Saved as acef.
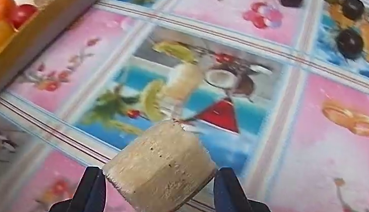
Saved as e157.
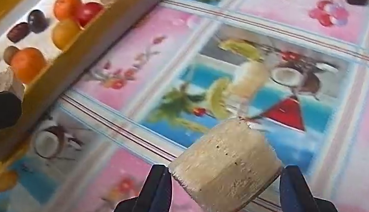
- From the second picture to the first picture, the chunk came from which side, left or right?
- right
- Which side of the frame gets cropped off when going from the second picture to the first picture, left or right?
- left
